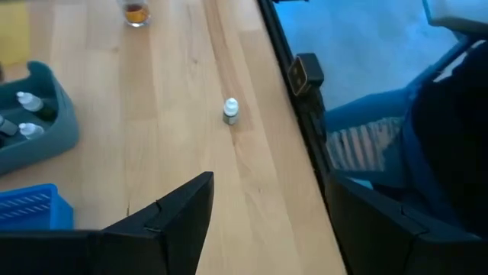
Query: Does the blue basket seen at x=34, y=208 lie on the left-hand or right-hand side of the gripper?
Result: left
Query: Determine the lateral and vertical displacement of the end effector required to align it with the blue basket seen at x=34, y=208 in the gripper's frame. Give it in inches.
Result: 9.1 left / 3.9 down
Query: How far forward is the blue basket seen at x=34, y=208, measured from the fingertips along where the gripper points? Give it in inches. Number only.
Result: 4.7
